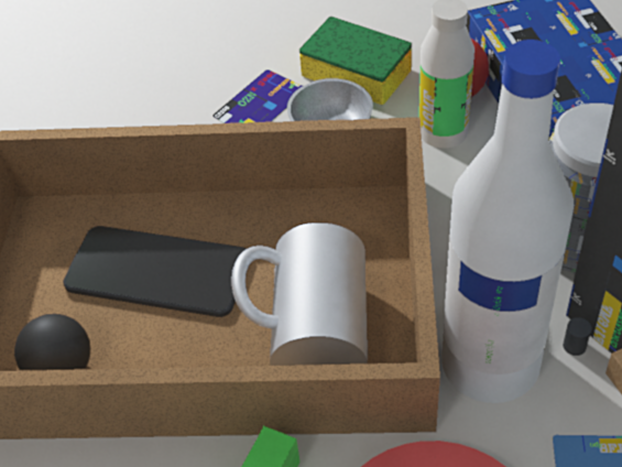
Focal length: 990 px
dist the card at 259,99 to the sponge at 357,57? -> 106 mm.
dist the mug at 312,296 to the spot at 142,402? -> 143 mm.
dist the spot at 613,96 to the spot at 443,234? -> 201 mm.
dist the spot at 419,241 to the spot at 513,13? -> 329 mm.
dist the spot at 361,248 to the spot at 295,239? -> 54 mm.
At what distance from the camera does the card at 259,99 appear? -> 979 mm.
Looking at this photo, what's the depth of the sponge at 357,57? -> 957 mm.
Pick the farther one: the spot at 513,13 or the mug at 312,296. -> The spot at 513,13.
